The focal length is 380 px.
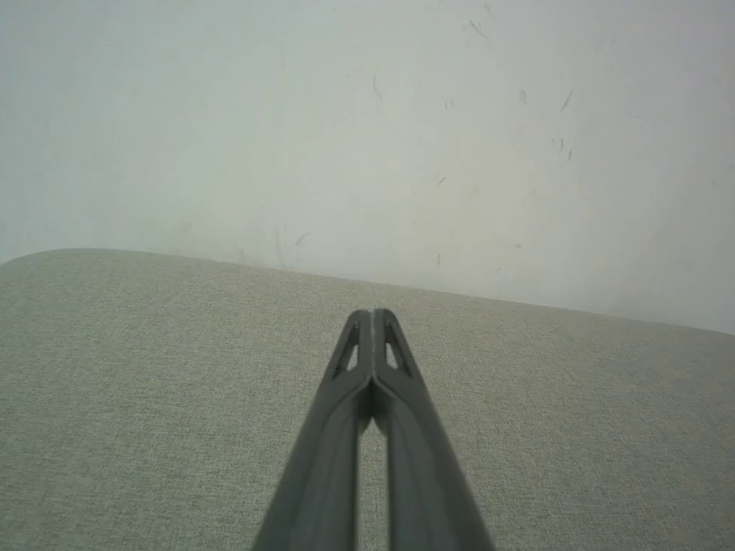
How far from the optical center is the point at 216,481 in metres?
0.218

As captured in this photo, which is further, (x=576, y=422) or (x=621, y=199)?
(x=621, y=199)

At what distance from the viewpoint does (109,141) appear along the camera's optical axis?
1.791 feet

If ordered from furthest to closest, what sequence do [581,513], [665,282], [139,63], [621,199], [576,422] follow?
1. [665,282]
2. [621,199]
3. [139,63]
4. [576,422]
5. [581,513]

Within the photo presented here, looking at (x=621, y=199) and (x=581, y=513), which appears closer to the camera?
(x=581, y=513)

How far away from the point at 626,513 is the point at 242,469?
24.3 centimetres

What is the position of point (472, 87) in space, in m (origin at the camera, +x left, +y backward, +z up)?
(-0.143, -0.502, 0.257)

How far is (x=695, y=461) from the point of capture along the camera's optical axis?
27.7 centimetres

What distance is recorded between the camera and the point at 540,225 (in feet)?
1.963

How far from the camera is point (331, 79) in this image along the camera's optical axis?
500mm

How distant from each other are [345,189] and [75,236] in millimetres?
450

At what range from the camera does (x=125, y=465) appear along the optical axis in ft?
0.728

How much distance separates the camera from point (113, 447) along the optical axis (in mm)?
232

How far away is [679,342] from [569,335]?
0.547 ft

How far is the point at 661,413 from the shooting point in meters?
0.320

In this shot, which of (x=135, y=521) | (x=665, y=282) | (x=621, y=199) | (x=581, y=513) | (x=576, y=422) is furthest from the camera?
(x=665, y=282)

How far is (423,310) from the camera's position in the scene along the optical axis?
0.433 metres

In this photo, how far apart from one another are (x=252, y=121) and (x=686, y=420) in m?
0.601

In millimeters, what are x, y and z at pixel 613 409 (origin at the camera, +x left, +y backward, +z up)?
(-212, -317, -116)

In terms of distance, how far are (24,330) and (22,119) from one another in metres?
0.401

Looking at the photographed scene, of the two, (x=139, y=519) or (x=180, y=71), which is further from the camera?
(x=180, y=71)

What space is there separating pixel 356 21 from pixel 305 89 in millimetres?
107

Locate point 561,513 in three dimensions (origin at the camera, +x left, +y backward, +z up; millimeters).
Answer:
(-120, -228, -148)
